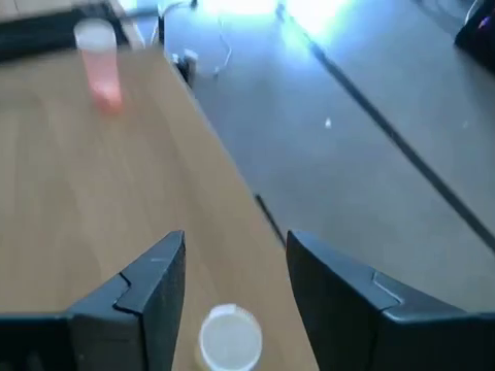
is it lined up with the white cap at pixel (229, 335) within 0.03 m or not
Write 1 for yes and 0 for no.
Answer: 0
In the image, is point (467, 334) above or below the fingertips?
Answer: below
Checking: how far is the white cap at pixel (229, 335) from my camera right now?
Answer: 0.139 m
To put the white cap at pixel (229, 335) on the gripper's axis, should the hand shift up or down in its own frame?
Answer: down
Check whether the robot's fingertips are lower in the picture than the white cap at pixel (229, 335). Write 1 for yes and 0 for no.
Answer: 0
